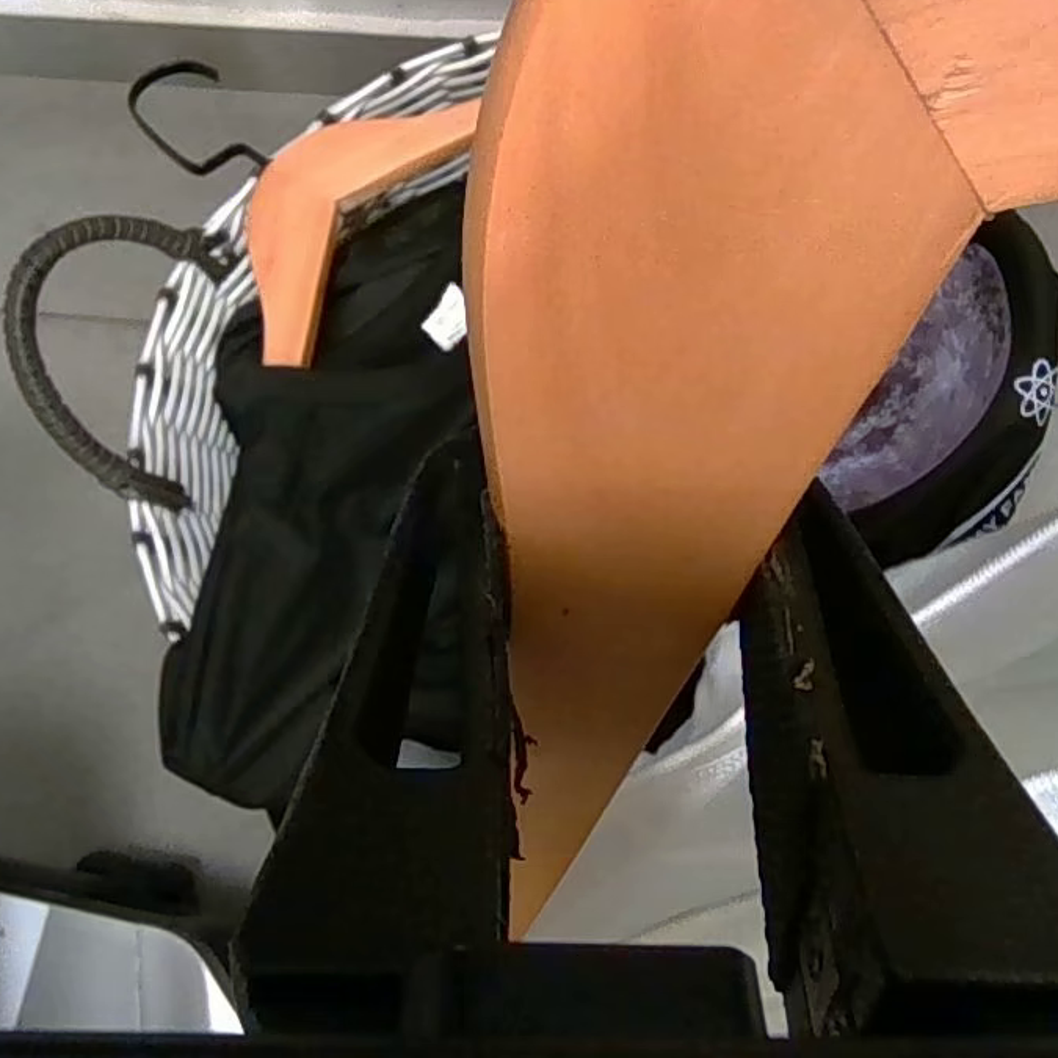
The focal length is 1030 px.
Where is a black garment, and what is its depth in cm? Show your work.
Position in the image: (336, 425)
Opposite edges: (272, 809), (375, 222)
Size in pixels = sqrt((375 - 272)**2 + (809 - 222)**2) = 596 px
Real size ~ 25.7 cm
Depth = focal length * real size / size in pixels = 1030 * 25.7 / 596 = 44.4 cm
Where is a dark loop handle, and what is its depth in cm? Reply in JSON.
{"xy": [99, 460], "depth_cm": 42.7}
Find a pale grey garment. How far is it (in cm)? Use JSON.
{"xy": [922, 413], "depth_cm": 35.5}
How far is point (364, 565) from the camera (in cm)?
40.1
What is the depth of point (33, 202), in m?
0.889
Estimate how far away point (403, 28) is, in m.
0.813
